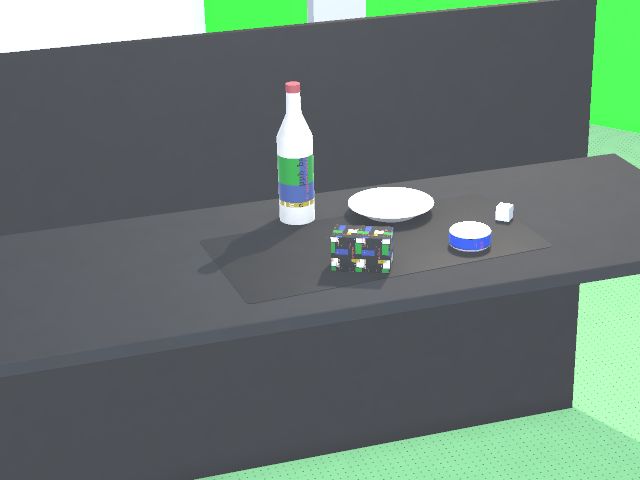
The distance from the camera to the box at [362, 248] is 2.50 meters.
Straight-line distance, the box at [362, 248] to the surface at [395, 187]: 0.41 meters.
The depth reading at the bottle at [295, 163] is 2.69 meters.
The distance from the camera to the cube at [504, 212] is 2.73 meters.
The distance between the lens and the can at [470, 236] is 2.58 meters.
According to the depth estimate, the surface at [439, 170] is 3.16 meters from the camera.
